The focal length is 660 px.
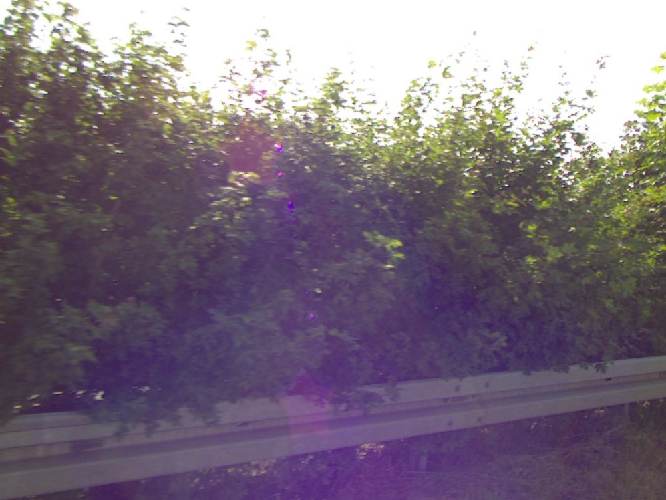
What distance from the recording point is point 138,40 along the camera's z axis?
2.94m

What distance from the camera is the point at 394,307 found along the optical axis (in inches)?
125

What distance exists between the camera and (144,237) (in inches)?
111

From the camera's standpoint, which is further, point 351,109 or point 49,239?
point 351,109

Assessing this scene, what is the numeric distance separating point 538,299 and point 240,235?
1774mm

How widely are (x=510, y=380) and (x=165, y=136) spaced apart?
2343mm

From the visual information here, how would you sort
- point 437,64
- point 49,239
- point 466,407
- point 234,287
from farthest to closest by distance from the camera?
1. point 437,64
2. point 466,407
3. point 234,287
4. point 49,239

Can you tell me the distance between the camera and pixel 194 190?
2790 millimetres

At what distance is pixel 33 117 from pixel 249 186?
2.97ft

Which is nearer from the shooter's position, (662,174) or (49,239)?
(49,239)

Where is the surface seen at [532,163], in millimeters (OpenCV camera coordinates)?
(1215, -510, 4109)

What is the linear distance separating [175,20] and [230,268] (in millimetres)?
1005

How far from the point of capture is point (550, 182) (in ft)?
13.3

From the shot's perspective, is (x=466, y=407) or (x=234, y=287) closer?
(x=234, y=287)

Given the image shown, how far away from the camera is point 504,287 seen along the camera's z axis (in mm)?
3566

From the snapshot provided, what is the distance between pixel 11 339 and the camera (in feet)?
6.95

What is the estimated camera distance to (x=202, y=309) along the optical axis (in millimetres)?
2925

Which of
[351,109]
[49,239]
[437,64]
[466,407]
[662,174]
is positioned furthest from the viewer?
[662,174]

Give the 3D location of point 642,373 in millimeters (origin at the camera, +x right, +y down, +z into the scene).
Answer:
(2162, 839, 4713)

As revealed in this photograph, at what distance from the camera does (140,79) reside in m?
2.85

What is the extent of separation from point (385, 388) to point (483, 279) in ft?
2.89

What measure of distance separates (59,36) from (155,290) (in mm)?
1094

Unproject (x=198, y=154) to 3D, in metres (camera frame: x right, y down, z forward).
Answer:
(-0.58, -0.40, 2.84)
